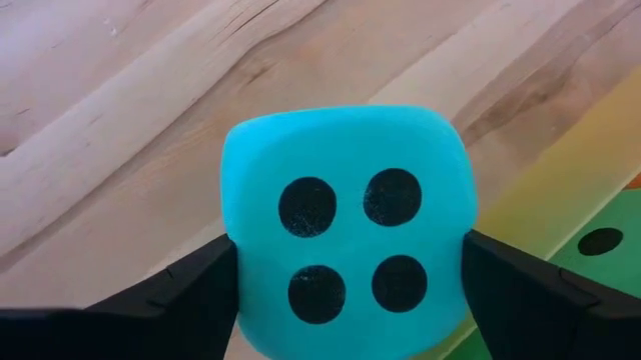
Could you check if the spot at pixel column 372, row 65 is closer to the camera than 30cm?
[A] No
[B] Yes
[B] Yes
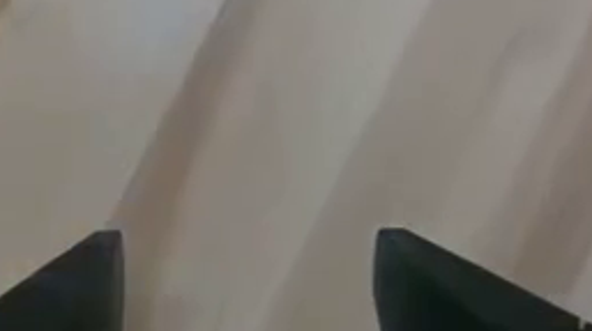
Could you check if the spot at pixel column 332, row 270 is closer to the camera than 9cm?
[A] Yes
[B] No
[B] No
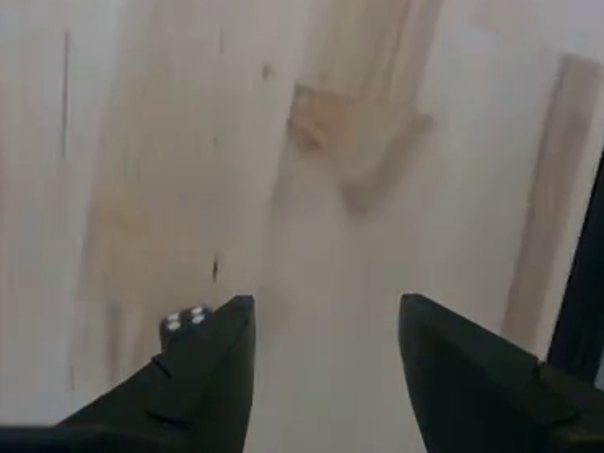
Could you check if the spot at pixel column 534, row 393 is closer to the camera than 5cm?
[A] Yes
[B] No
[B] No
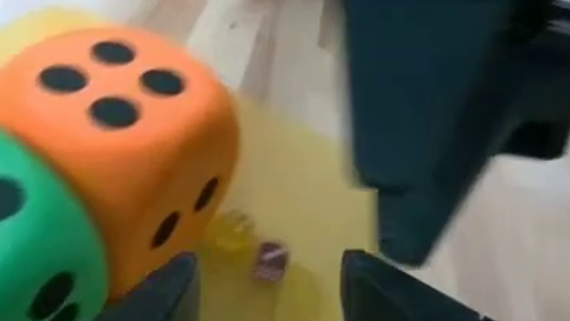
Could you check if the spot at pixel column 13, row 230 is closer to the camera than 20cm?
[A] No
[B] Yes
[B] Yes
